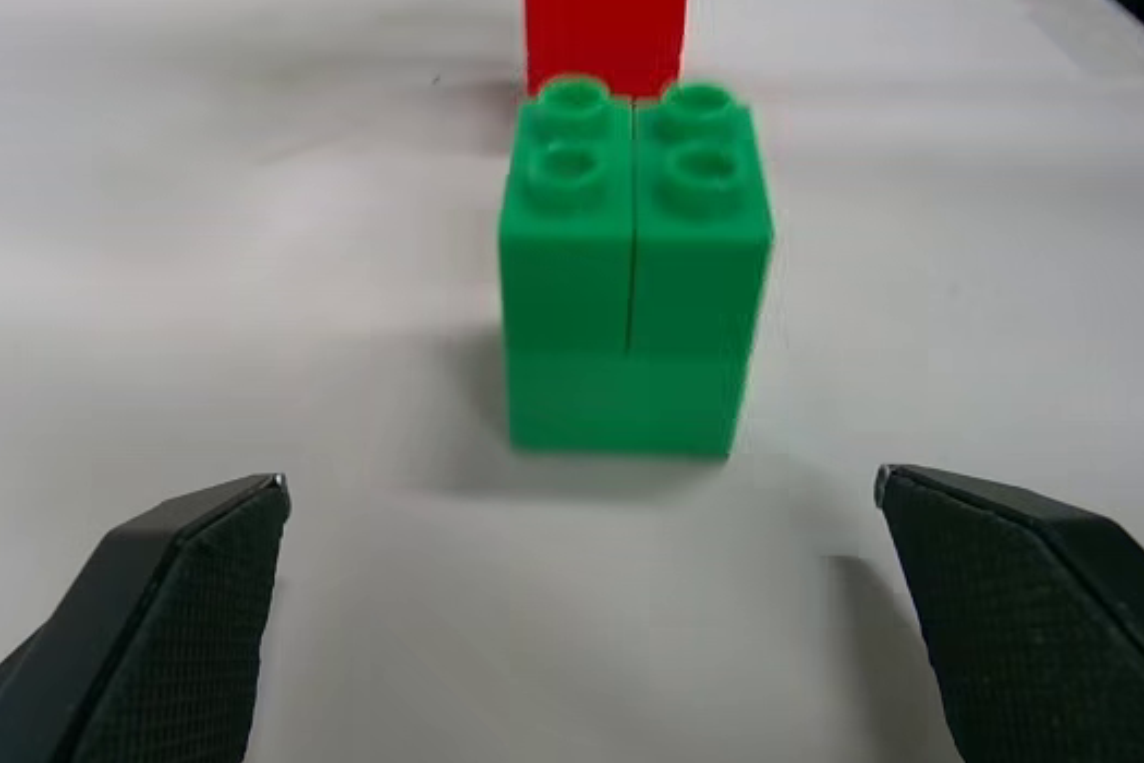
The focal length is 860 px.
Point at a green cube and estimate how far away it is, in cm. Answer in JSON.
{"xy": [569, 212], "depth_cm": 9.9}
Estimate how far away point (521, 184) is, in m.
0.102
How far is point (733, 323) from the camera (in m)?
0.102
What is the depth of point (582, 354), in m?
0.108
